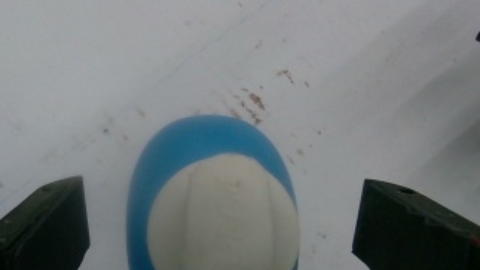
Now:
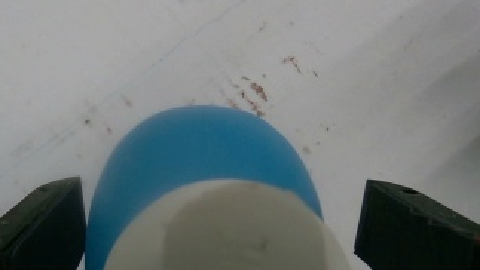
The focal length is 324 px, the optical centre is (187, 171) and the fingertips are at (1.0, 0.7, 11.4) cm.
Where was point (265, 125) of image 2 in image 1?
[260, 129]
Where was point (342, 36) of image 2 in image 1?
[330, 50]
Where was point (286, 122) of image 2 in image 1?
[281, 127]
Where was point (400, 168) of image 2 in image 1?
[387, 168]
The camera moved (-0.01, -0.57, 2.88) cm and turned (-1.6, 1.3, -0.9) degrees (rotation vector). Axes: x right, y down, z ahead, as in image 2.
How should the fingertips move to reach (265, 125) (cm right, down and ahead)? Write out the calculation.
Same point in image 1: (260, 129)
Lens distortion: small, but the shift is too small to rely on once the turn is undone
Depth ≈ 22.2 cm
Right of the camera = (x - centre x) × depth / focal length = (265 - 187) × 22.2 / 324 = 5.3 cm
Down from the camera = (y - centre y) × depth / focal length = (125 - 171) × 22.2 / 324 = -3.2 cm
Offset = (right, down, depth) - fingertips = (5.3, -3.2, 22.2) - (1.0, 0.7, 11.4) = (4.3, -3.9, 10.8) cm
Between the fingers? no
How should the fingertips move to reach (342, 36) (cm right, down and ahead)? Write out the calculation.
Same point in image 1: (330, 50)
Lens distortion: small
Without the rotation = (330, 50) rotated by (1.6, -1.3, 0.9) degrees = (325, 43)
Disparity in x = 325 - 342 = -17 px
Pixels from centre = 325 - 187 = 138 px
Depth = (focal length × move right - pixels from centre × move ahead) / disparity = (324 × (-0.01) - 138 × 2.88) / (-17) = (-3.24 - 397.44) / (-17) = -400.68 / (-17) = 23.6 cm
Right of the camera ≈ 11.4 cm
Down from the camera ≈ -9.9 cm
Offset = (right, down, depth) - fingertips = (11.4, -9.9, 23.6) - (1.0, 0.7, 11.4) = (10.4, -10.6, 12.2) cm
Between the fingers? no
